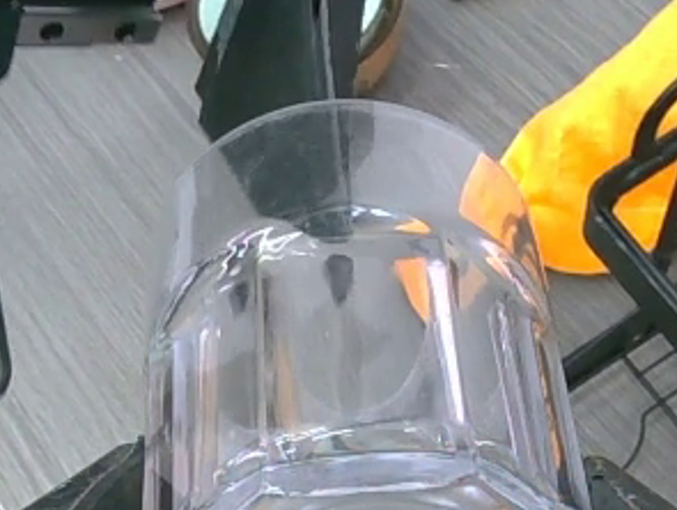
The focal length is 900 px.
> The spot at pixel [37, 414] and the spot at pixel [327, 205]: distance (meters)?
0.431 m
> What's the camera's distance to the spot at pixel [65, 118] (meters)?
0.626 m
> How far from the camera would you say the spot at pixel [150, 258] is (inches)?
22.1 in
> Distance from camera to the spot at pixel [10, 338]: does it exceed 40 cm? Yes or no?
yes
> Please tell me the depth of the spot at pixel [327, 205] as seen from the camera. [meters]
0.146 m
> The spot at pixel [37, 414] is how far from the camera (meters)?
0.527 m
